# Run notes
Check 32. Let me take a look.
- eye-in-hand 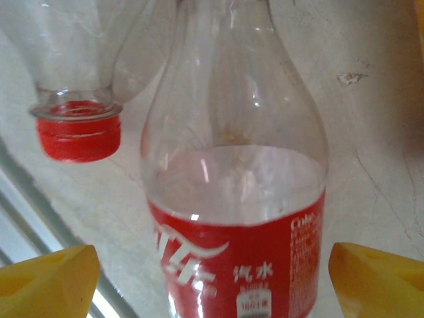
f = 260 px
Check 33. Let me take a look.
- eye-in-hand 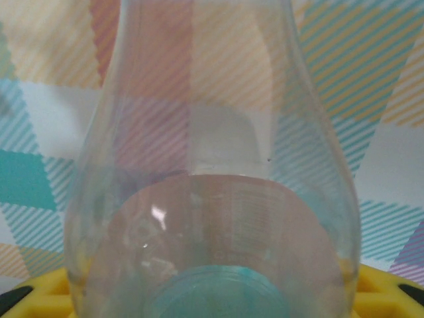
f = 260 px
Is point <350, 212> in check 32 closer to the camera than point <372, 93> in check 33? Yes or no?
Yes

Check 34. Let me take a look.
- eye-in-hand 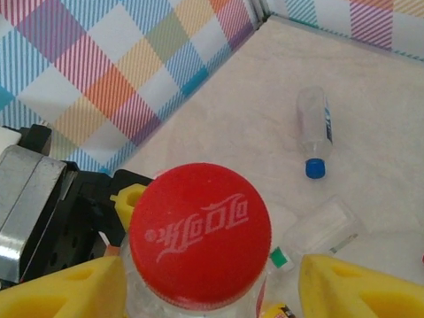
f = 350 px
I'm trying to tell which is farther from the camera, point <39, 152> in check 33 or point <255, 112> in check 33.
Point <39, 152> in check 33

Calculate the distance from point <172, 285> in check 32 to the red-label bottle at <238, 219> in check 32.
3.7 centimetres

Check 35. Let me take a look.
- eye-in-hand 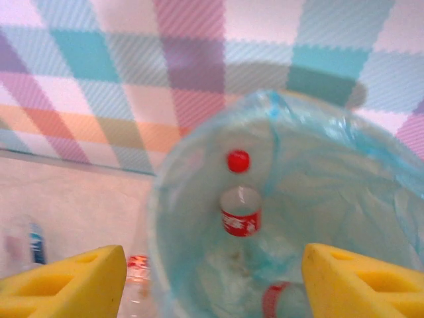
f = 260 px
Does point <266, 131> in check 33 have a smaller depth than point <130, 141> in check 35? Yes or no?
Yes

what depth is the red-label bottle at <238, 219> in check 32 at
6.6 centimetres

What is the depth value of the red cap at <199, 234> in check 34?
7.1 centimetres

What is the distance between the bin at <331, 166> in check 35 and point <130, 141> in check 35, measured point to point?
40.1 centimetres

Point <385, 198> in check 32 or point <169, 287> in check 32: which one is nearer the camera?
Point <169, 287> in check 32

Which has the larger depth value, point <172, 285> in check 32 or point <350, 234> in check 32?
Point <350, 234> in check 32

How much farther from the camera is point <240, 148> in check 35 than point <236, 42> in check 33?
16.0 centimetres

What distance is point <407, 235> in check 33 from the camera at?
29.5 centimetres

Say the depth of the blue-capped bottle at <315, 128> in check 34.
58.9 centimetres

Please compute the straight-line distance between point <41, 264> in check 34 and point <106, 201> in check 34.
4.8 centimetres

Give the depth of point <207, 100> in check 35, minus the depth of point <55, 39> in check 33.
18.7 centimetres

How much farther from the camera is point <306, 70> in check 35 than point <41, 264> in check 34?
17.9 centimetres

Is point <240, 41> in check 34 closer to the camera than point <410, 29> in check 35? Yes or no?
No

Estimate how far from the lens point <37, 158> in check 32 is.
13.4 centimetres

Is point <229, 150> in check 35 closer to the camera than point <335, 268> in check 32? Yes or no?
No

